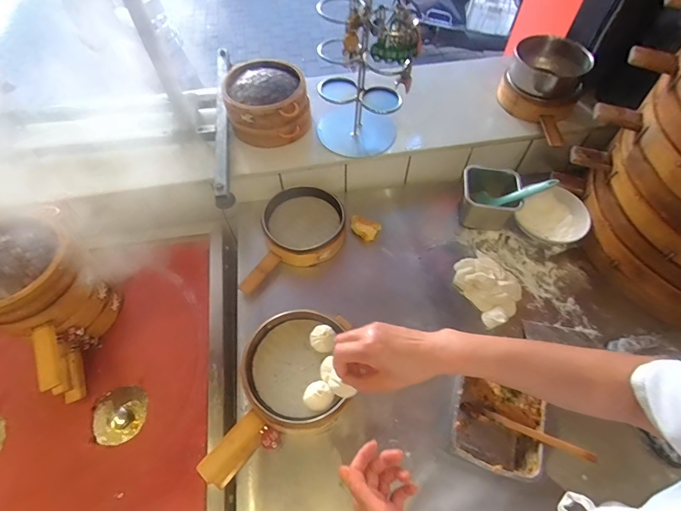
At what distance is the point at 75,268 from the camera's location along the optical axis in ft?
2.06

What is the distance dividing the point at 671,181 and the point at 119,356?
3.402ft

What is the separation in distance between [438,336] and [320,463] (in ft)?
1.06

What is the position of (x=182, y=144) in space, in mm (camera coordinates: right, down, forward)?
(-310, -219, 728)

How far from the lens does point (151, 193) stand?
2.694 ft

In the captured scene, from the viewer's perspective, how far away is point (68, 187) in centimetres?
61.8

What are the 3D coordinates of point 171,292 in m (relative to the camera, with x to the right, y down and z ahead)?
(-0.353, 0.077, 0.777)

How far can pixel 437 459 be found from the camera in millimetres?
598

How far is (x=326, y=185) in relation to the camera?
0.88m

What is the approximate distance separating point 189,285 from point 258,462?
377 millimetres

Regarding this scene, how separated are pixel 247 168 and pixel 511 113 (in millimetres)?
677

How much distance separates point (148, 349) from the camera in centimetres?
71.9

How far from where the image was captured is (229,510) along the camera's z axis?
57.3 cm

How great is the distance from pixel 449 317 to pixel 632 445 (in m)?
0.33

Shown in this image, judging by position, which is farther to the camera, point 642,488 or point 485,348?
point 642,488

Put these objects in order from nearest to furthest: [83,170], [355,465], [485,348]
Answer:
[485,348], [355,465], [83,170]

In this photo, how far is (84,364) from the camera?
68.5 cm

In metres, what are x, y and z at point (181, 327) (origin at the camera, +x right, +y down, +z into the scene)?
(-0.314, 0.143, 0.734)

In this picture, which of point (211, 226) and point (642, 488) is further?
point (211, 226)

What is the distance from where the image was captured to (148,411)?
25.99 inches

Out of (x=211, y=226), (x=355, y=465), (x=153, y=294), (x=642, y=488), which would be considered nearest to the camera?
(x=355, y=465)

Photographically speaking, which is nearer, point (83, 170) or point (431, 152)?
point (83, 170)

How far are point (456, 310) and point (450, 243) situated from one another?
0.16 m
